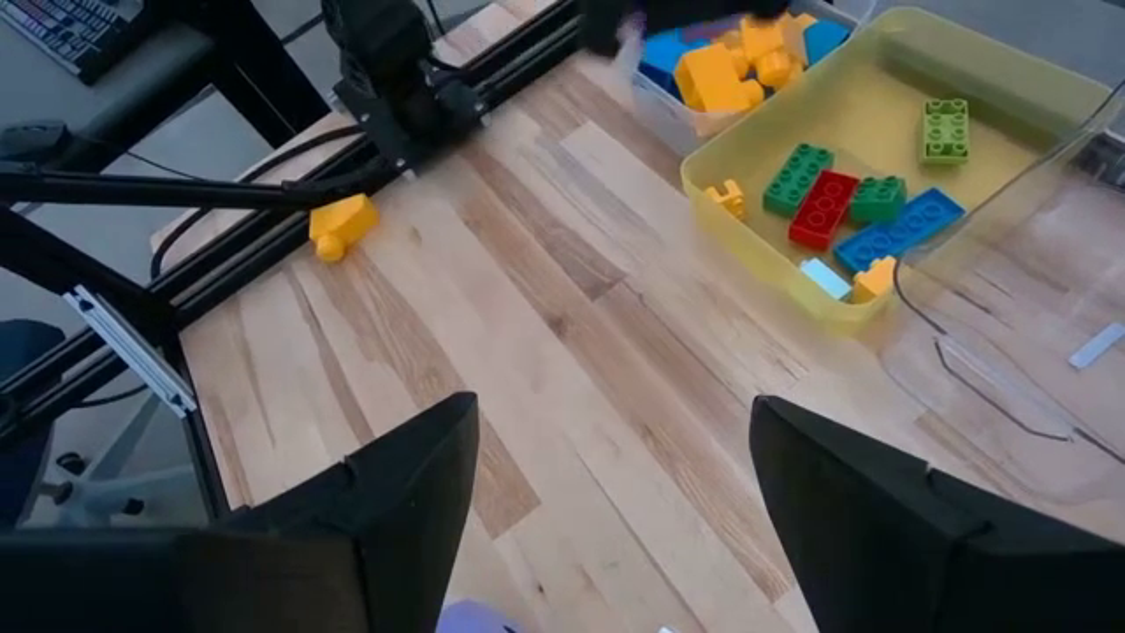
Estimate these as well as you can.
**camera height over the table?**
The camera is at 0.427 meters.

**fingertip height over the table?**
The drop is 0.323 meters.

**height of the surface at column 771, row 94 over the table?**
Its height is 0.053 meters.

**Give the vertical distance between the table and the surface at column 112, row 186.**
Its height is 0.161 meters.

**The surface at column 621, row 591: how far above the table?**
Its height is 0.000 meters.

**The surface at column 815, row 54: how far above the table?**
It's 0.056 meters up.

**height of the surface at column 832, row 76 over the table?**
Its height is 0.047 meters.

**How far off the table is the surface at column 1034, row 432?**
Its height is 0.000 meters.

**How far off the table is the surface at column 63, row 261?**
Its height is 0.130 meters.

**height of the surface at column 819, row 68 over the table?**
It's 0.064 meters up.

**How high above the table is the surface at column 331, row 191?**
Its height is 0.034 meters.

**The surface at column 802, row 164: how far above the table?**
Its height is 0.025 meters.

